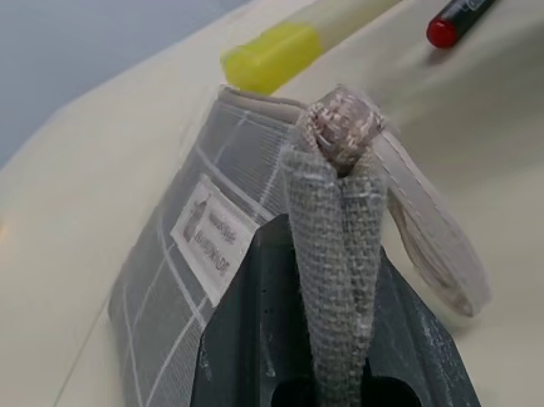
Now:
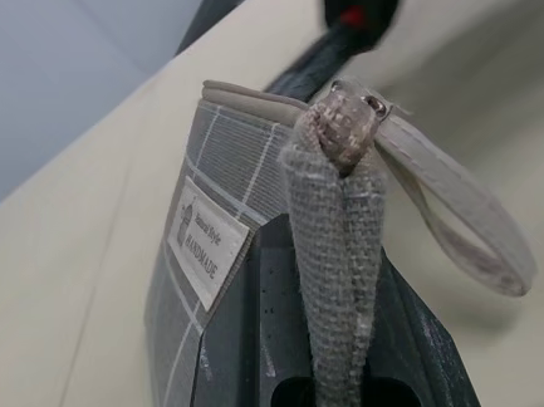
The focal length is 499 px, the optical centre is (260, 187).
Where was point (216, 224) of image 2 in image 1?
moved
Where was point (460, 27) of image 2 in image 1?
out of view
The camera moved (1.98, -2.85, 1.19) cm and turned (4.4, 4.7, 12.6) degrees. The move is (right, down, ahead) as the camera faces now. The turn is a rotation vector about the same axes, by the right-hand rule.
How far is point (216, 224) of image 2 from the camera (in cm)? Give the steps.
Same point in image 1: it moved, so can't triangulate
Estimated depth: about 15.1 cm
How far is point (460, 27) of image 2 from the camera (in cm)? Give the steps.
Same point in image 1: out of view, so can't triangulate
Estimated depth: about 25.1 cm
